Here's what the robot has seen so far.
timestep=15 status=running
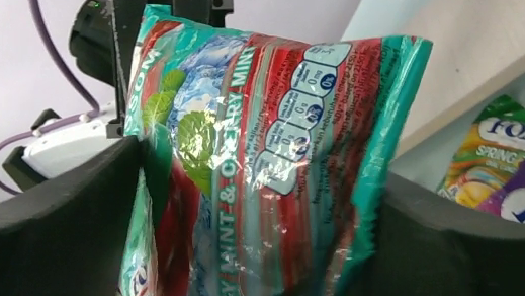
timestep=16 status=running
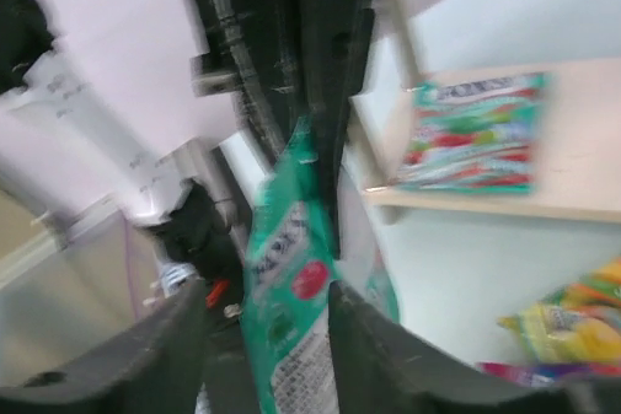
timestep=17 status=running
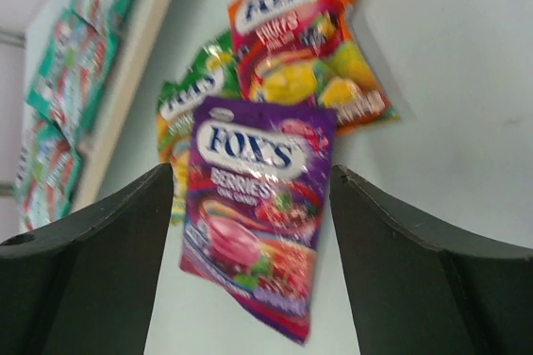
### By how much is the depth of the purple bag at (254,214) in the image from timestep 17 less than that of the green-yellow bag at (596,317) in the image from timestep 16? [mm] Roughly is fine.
116 mm

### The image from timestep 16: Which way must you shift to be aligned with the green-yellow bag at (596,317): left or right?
right

